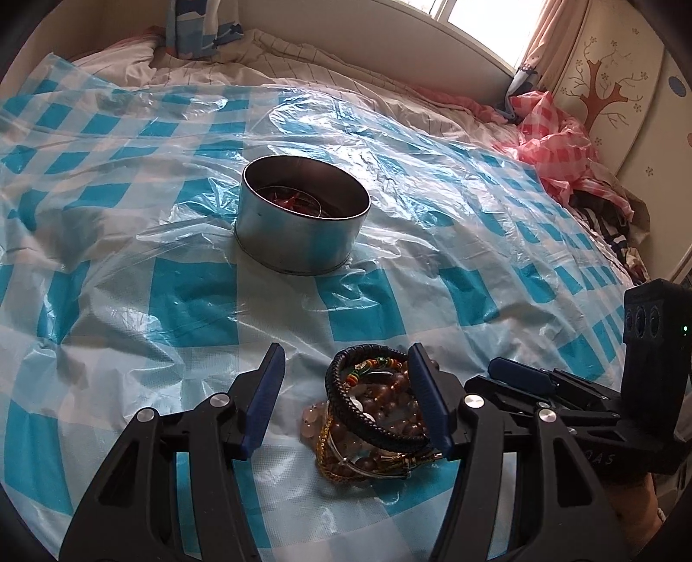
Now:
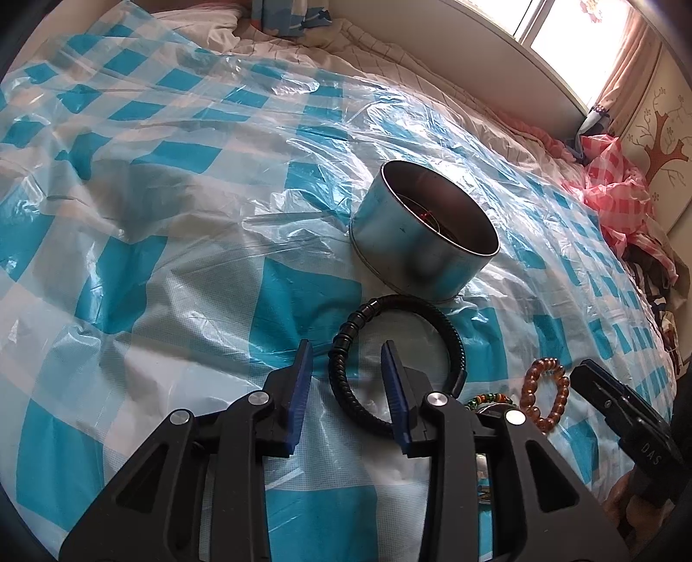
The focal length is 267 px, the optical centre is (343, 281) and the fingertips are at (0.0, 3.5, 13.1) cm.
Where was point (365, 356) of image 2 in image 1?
[243, 324]
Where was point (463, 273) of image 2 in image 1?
[337, 242]
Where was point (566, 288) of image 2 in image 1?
[481, 239]
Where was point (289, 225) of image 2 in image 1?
[176, 231]
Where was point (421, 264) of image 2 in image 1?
[286, 241]
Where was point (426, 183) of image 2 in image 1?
[302, 169]
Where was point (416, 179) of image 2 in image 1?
[293, 168]
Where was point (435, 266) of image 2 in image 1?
[302, 241]
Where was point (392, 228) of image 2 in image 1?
[253, 215]
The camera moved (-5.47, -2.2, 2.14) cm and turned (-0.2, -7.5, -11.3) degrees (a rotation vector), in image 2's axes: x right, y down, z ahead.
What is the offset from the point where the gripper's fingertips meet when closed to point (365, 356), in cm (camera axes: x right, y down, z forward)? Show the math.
In image 1: (243, 324)
Lens distortion: too large to triangulate
Depth by eye ≈ 12.6 cm
Right of the camera = (x − centre x) × depth / focal length = (365 − 343) × 12.6 / 267 = 1.0 cm
Down from the camera = (y − centre y) × depth / focal length = (356 − 281) × 12.6 / 267 = 3.5 cm
Offset = (right, down, depth) − fingertips = (1.0, 3.5, 12.6) − (0.0, 3.5, 13.1) = (1.0, 0.0, -0.5) cm
Is that point where the fingertips would close? yes
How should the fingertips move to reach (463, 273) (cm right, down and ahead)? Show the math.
In image 1: (337, 242)
Lens distortion: too large to triangulate
Depth by eye ≈ 15.1 cm
Right of the camera ≈ 7.3 cm
Down from the camera ≈ -0.5 cm
Offset = (right, down, depth) − fingertips = (7.3, -0.5, 15.1) − (0.0, 3.5, 13.1) = (7.3, -4.0, 2.0) cm
Is that point where the fingertips would close? no
